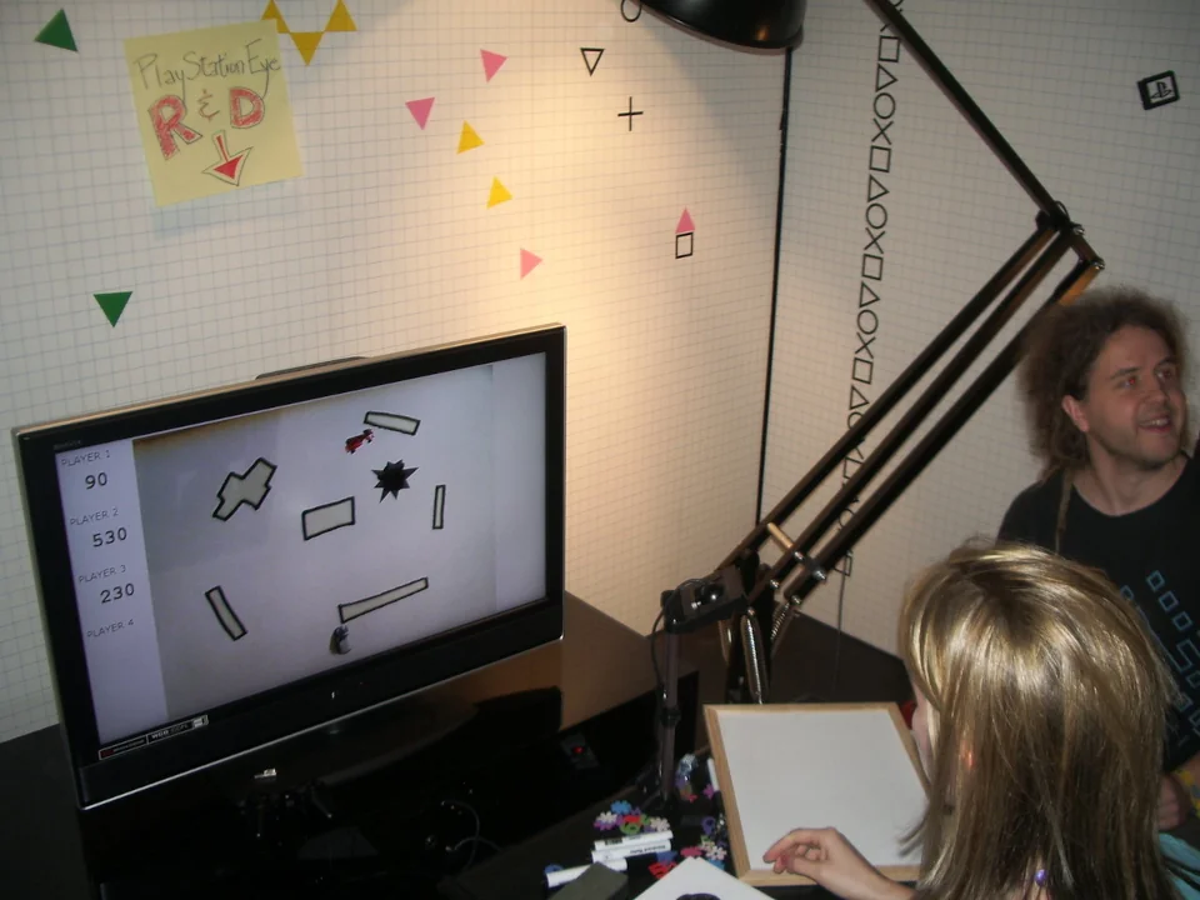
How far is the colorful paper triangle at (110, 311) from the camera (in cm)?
207.6
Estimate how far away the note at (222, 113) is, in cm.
209.1
